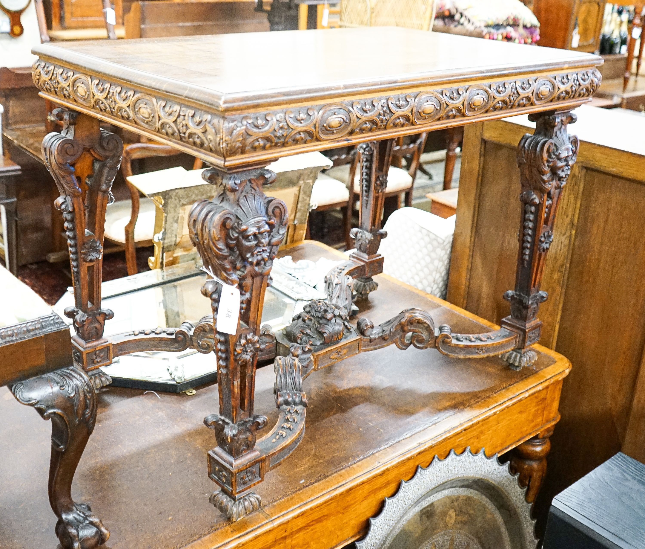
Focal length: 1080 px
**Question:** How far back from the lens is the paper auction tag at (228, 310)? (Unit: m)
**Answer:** 1.90m

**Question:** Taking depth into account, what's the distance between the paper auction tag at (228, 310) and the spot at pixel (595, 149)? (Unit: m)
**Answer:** 1.17m

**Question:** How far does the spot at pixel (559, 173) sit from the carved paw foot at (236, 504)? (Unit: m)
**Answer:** 1.03m

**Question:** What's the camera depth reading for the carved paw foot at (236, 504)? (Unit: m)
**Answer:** 2.06m

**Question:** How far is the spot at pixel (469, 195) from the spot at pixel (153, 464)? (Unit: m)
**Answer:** 1.21m

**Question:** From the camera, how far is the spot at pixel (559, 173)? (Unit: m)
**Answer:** 2.42m

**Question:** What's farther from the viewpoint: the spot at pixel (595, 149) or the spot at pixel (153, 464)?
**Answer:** The spot at pixel (595, 149)

